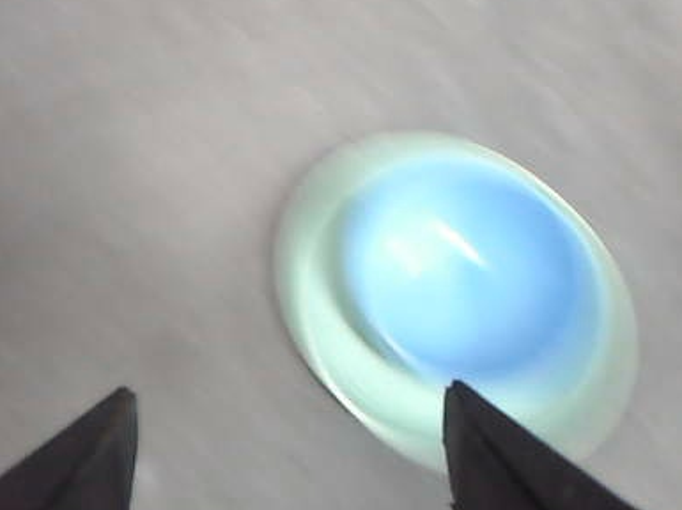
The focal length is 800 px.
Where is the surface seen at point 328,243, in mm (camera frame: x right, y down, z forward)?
(-7, -7, 474)

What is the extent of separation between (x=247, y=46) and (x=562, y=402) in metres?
0.296

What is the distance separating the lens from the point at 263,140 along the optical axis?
498mm

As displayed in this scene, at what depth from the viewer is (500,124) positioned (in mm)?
554

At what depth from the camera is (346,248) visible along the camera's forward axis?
1.557ft

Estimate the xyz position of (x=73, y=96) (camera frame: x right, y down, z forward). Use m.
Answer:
(-0.162, -0.096, 0.475)

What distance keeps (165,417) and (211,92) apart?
0.207 metres

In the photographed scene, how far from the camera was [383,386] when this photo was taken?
443 mm

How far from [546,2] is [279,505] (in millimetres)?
424

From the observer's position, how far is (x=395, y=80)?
547mm

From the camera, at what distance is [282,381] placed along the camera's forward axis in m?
0.437

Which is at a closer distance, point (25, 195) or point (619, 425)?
point (25, 195)

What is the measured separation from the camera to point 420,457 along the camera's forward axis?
0.439m

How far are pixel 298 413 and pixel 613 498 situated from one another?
1.150ft

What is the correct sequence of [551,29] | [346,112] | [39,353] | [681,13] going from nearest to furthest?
[39,353] → [346,112] → [551,29] → [681,13]

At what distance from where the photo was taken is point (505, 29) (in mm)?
595

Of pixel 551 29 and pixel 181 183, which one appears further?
pixel 551 29

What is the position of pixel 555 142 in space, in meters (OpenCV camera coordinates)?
(0.147, -0.078, 0.561)

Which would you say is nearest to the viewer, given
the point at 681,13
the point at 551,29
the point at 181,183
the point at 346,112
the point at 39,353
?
the point at 39,353

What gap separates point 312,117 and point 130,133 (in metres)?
0.117

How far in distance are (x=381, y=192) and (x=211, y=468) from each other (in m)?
0.190

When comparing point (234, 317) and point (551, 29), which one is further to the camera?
point (551, 29)

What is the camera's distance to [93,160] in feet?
1.512
